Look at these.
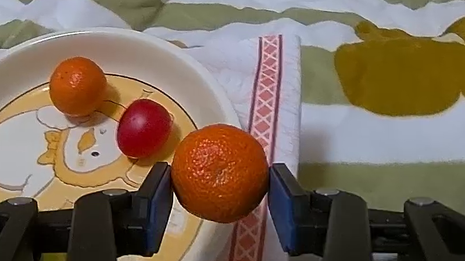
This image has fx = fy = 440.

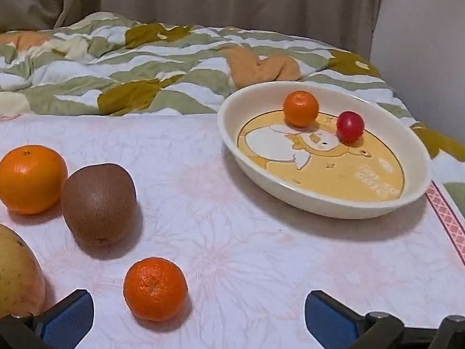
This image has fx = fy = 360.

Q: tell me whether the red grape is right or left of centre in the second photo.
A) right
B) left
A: A) right
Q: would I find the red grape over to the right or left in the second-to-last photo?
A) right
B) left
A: B) left
